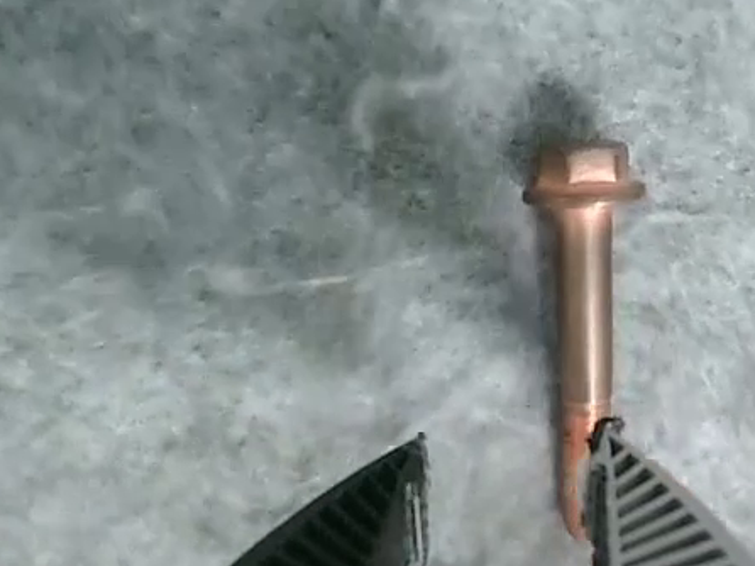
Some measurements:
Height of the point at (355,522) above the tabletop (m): 0.031
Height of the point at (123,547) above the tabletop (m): 0.000
